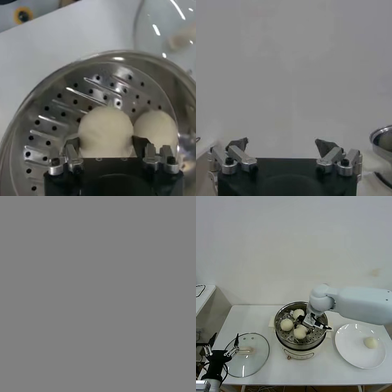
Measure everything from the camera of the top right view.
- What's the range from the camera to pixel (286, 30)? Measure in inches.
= 27.0
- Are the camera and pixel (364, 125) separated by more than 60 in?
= No
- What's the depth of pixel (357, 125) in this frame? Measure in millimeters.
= 708
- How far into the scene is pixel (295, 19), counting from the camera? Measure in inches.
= 26.9
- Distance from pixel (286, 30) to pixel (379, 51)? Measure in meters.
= 0.363
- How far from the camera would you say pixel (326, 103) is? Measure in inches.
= 27.7
